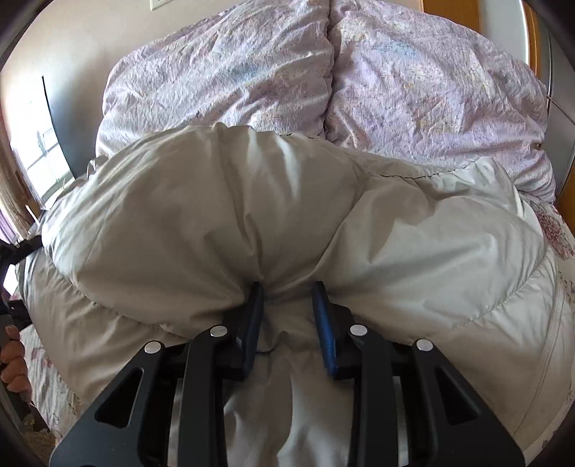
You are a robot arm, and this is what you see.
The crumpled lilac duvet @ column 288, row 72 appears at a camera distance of 28.2 centimetres.
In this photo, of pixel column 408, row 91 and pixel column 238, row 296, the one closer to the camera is pixel column 238, row 296.
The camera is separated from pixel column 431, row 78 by 22.5 centimetres.
